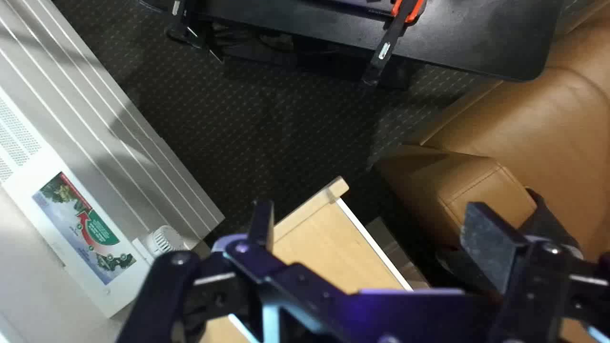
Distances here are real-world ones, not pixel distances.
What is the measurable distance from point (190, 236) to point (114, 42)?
814mm

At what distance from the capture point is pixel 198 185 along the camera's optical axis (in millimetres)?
1044

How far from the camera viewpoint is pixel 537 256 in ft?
0.36

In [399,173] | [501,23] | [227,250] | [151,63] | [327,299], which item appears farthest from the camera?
[151,63]

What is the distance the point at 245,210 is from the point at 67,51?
0.69m

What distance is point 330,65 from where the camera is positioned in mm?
1147

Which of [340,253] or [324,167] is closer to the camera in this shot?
[340,253]

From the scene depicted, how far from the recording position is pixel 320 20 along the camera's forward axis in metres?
0.45

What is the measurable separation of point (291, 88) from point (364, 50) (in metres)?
0.75

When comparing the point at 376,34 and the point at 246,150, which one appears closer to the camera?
the point at 376,34

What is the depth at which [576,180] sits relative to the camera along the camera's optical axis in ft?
2.13

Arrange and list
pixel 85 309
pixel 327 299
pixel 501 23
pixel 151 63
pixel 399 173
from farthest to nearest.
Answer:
1. pixel 151 63
2. pixel 399 173
3. pixel 85 309
4. pixel 501 23
5. pixel 327 299

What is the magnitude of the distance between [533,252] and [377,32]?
1.284 ft

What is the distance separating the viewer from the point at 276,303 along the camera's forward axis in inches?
3.59

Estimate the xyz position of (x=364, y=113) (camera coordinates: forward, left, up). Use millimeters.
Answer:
(1183, -195, 204)

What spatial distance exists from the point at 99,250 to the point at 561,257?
2.223 ft

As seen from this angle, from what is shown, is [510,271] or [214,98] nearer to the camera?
[510,271]

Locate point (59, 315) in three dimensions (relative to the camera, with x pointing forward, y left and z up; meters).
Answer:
(0.540, 0.381, -0.219)

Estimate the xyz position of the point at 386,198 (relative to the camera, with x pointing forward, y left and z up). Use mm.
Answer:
(1219, -277, -88)

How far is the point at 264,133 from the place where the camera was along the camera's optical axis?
1207 mm

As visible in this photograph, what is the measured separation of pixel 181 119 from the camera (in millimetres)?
1216

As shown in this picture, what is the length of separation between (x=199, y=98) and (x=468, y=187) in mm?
971

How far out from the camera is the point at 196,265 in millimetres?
105
